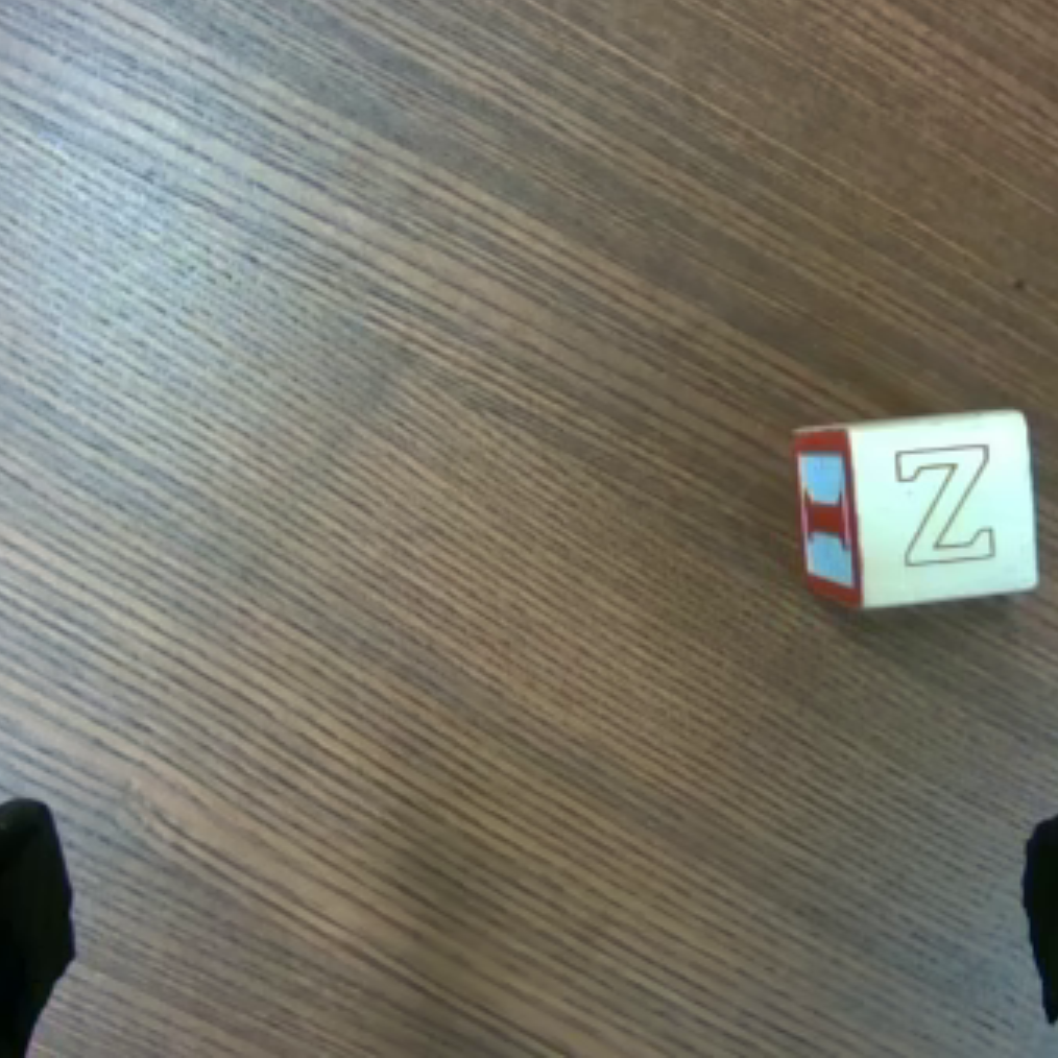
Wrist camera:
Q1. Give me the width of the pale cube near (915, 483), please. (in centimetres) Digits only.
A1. 3.7

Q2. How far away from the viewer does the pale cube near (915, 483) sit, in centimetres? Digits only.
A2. 16.3

